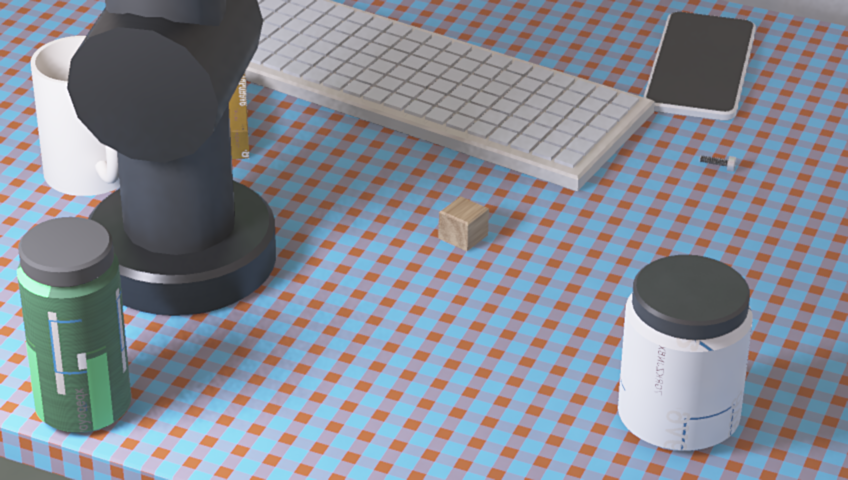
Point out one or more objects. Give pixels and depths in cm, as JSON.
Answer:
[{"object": "keyboard", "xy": [444, 90], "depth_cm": 168.3}, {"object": "block", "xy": [463, 223], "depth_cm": 152.2}]

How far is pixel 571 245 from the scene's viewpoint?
5.063ft

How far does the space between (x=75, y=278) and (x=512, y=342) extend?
0.32 metres

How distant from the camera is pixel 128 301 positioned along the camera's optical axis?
147.0 centimetres

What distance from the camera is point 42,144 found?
5.197 ft

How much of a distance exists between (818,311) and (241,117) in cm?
46.4

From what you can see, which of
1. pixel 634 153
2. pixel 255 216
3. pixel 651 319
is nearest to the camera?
pixel 651 319

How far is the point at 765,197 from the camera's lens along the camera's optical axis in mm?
1595

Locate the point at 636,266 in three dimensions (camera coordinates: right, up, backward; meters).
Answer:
(0.152, -0.019, -1.523)

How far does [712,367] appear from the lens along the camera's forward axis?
131.6 centimetres

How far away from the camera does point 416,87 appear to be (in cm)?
168.6

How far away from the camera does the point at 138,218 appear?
146.4cm

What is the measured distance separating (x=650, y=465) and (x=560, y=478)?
59 millimetres

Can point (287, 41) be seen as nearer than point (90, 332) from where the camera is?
No

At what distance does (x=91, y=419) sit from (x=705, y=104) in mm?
588

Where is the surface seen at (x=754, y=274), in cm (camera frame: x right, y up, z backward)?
(23.6, -2.5, -151.6)

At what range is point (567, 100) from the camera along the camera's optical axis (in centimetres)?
167.2

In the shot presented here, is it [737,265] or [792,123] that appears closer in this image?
[737,265]
